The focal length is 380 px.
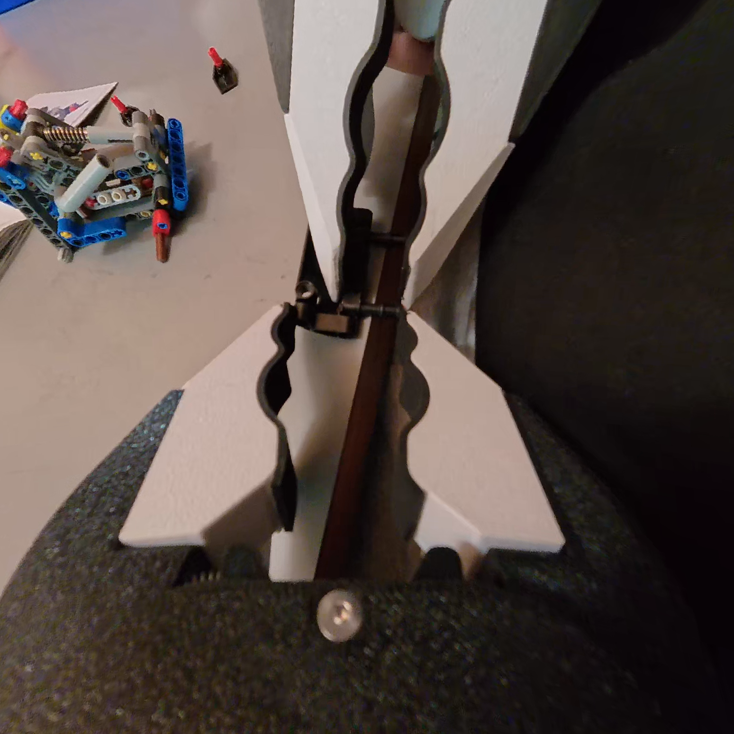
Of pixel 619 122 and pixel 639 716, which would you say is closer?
pixel 639 716

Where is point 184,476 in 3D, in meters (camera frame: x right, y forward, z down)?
(-0.035, 0.072, 0.021)

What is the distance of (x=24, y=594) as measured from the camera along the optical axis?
53 millimetres

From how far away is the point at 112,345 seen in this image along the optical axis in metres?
0.185

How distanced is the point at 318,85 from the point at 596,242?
0.300 ft

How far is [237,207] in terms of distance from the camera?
19.3 cm

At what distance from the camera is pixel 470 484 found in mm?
74

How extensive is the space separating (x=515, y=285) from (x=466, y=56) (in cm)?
6.6

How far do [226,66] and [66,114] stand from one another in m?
0.149

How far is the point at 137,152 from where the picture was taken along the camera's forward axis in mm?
172

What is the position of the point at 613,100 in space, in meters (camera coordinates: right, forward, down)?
(0.069, 0.109, -0.075)

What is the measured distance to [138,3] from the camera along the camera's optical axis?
0.317 meters

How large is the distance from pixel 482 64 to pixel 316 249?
73 mm

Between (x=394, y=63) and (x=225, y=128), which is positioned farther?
(x=225, y=128)

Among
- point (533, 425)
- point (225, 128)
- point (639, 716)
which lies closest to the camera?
point (639, 716)

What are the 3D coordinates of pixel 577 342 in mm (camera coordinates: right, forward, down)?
(54, 102, -7)

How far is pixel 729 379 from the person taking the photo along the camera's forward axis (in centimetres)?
7.6

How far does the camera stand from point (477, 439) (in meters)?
0.083

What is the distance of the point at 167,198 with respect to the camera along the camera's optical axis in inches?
7.29

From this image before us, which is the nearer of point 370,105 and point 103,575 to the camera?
point 103,575

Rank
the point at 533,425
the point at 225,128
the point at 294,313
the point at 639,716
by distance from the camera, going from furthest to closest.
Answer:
the point at 225,128 → the point at 294,313 → the point at 533,425 → the point at 639,716

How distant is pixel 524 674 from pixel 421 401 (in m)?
0.057
